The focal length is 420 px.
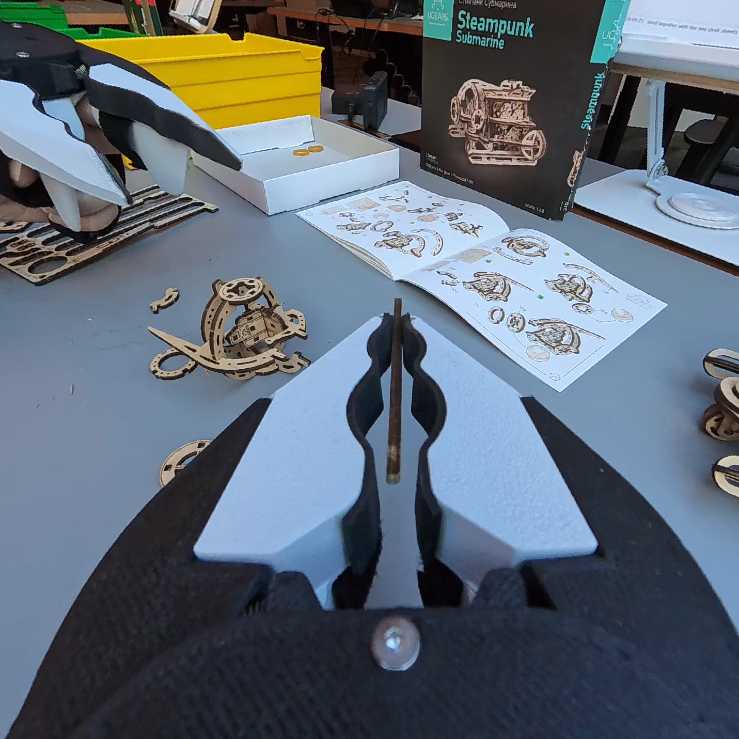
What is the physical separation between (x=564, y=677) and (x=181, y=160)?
0.297m

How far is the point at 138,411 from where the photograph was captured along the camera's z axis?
0.772ft

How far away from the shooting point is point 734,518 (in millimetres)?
177

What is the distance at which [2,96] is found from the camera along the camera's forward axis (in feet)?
0.670

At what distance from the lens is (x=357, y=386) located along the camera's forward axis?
0.100m

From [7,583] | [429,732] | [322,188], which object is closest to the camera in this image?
[429,732]

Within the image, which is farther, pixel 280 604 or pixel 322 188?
pixel 322 188

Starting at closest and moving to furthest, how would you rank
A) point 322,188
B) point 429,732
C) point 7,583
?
point 429,732, point 7,583, point 322,188

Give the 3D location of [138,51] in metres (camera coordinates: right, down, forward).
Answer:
(-0.316, -0.444, 0.589)

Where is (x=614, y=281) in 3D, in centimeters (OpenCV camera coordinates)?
(19.4, -7.0, 30.9)

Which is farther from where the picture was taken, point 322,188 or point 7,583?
point 322,188

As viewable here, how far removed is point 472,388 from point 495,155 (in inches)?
15.58

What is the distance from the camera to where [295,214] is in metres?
0.410

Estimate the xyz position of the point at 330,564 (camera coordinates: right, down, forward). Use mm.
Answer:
(-6, 33, 72)

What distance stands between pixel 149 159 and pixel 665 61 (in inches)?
15.11

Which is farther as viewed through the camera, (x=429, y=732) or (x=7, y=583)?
(x=7, y=583)

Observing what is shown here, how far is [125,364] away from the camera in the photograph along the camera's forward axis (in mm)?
263

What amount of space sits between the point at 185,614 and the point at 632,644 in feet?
0.194

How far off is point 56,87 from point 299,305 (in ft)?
0.580

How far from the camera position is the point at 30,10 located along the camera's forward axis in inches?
46.08

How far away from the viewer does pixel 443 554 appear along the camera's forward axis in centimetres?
7.4

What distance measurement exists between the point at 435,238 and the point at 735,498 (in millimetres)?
266

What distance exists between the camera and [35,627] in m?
0.164
